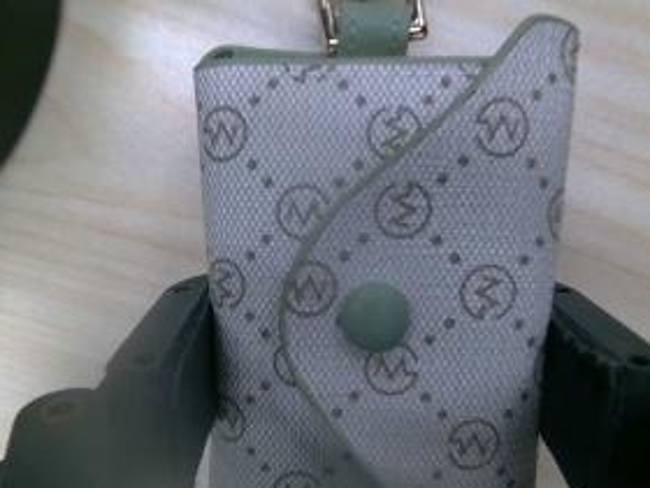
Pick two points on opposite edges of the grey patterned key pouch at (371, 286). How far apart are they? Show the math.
Physical size ≈ 5.2 cm
Endpoints: (212, 286), (553, 286)
Size in pixels = 553 - 212 = 341 px
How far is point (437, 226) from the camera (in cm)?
7.1
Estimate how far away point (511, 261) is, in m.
0.07
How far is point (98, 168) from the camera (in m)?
0.11
